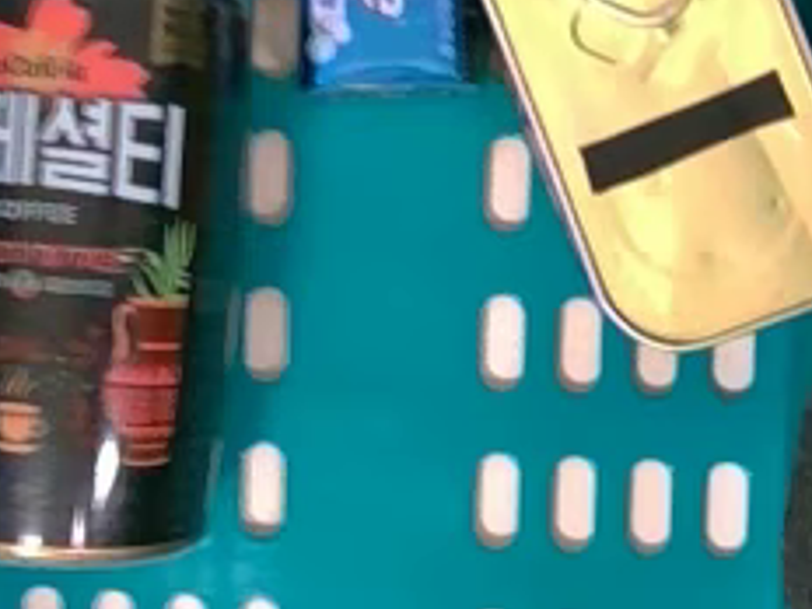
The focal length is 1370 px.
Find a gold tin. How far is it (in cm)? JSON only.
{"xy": [708, 183], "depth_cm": 27.1}
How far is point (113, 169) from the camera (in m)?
0.259
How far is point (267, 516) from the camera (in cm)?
32.4
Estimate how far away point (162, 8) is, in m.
0.260
